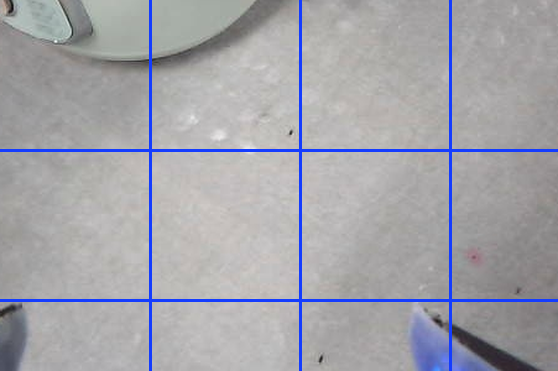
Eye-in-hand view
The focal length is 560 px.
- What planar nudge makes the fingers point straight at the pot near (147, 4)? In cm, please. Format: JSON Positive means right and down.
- {"right_cm": -5.1, "down_cm": -6.7}
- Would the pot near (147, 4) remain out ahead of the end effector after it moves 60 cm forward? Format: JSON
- {"value": false}
